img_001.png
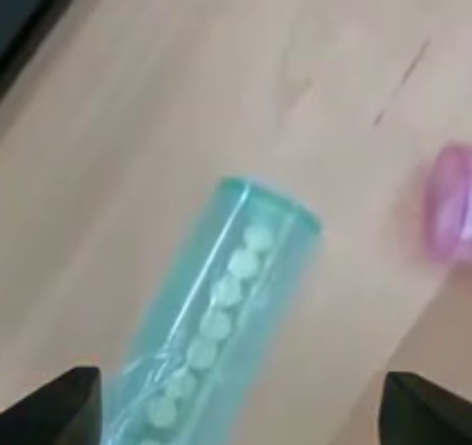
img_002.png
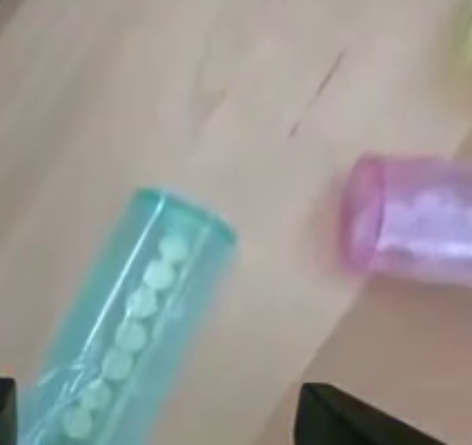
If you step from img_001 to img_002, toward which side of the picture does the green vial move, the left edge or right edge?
Left edge.
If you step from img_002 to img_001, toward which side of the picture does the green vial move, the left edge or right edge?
Right edge.
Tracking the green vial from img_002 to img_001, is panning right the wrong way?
No.
